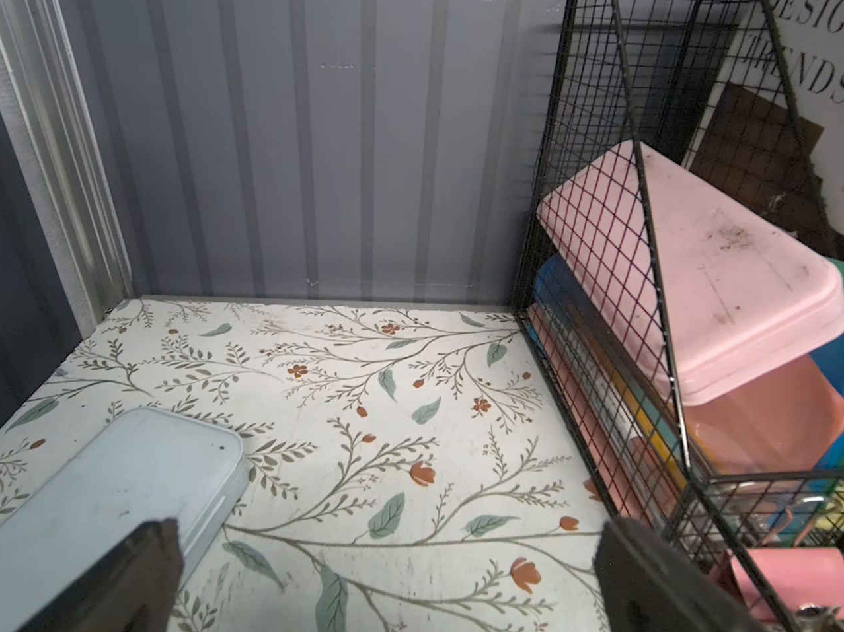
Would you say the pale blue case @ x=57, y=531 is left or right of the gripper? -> left
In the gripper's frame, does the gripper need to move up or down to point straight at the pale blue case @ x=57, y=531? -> down
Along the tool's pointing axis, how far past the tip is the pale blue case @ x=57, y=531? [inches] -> 3.1in
